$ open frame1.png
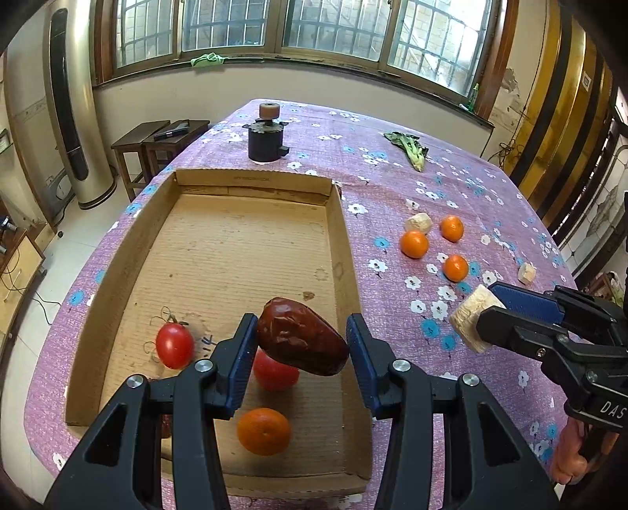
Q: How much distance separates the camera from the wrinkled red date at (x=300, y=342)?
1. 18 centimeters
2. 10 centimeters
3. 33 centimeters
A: 2
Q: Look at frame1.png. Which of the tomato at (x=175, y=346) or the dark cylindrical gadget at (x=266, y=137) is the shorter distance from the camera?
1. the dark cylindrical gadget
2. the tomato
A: 2
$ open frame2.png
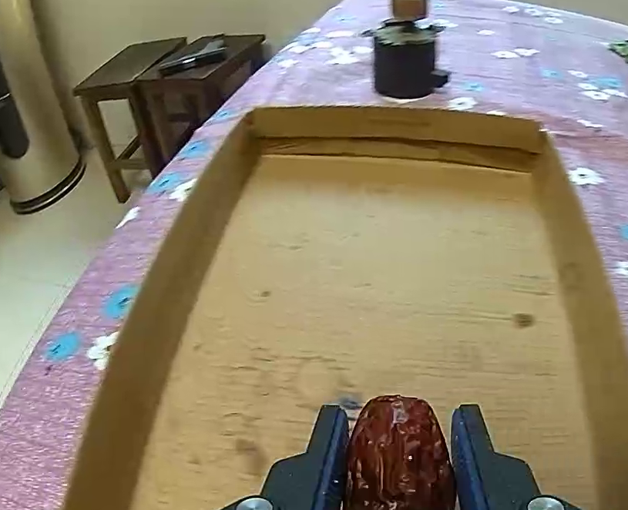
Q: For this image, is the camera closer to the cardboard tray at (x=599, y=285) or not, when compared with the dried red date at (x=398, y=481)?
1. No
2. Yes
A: 1
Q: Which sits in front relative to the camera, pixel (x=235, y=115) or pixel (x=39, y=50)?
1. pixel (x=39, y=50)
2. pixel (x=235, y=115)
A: 2
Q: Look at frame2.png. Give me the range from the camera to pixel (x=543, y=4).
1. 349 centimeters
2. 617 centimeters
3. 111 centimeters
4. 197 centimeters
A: 3
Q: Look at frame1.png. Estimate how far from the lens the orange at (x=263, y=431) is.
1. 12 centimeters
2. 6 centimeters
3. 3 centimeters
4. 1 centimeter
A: 1
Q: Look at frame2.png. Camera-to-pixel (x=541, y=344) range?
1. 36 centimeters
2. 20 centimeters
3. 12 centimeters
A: 2
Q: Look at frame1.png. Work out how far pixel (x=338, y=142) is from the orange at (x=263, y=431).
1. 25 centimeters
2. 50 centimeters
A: 2
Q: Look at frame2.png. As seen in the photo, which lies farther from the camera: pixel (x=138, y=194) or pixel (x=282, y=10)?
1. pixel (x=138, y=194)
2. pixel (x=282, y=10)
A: 1
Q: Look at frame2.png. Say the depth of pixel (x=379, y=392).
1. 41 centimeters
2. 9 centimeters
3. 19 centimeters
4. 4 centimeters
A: 3
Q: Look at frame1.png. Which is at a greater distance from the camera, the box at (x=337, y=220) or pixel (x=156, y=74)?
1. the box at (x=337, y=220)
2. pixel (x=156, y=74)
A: 2
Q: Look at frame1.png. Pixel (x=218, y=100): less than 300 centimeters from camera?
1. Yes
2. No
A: 1
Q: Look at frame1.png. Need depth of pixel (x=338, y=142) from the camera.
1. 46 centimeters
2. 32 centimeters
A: 1
